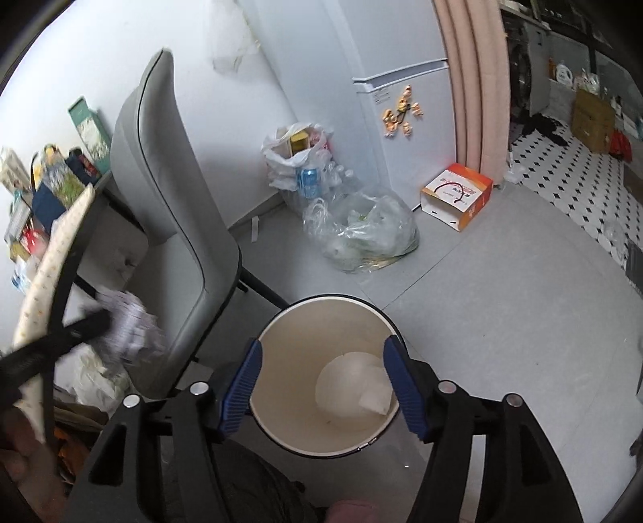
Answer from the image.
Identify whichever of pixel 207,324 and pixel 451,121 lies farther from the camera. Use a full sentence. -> Between pixel 207,324 and pixel 451,121, the object deeper in the scene is pixel 451,121.
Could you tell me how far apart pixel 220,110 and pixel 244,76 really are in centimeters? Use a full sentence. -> Pixel 220,110 and pixel 244,76 sit about 18.4cm from each other.
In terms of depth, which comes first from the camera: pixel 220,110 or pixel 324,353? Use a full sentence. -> The nearer to the camera, of pixel 220,110 and pixel 324,353, is pixel 324,353.
